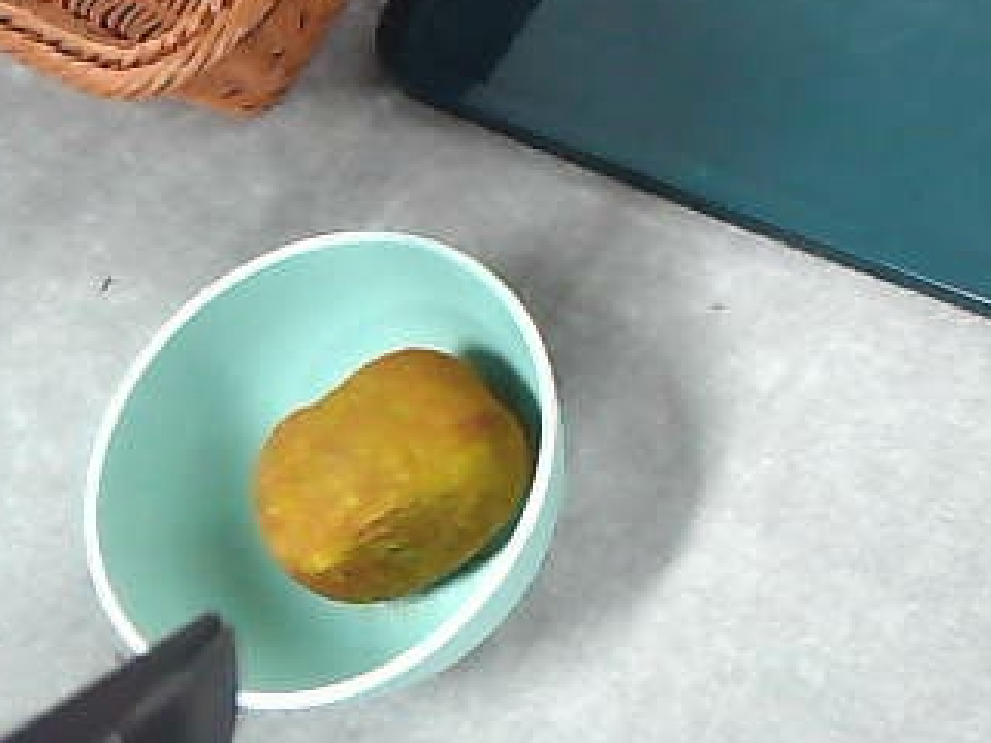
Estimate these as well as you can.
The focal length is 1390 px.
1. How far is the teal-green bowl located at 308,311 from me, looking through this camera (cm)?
37.7 centimeters.
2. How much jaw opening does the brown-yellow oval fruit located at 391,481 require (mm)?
66 millimeters.
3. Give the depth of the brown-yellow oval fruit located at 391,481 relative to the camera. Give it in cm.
33.8 centimeters.
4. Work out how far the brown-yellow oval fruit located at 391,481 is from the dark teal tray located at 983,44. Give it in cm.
20.7 centimeters.
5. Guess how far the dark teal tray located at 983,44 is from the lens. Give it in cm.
40.0 centimeters.
